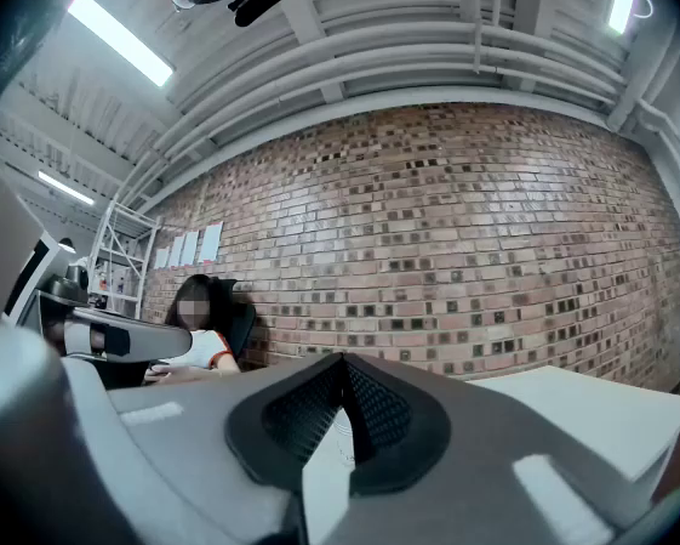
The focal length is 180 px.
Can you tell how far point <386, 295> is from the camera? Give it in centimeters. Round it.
69
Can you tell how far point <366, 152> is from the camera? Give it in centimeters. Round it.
87
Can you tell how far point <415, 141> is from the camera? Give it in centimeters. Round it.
80
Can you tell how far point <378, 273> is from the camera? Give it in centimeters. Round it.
72
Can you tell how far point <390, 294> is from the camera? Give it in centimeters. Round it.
68
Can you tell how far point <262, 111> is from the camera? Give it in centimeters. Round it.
128
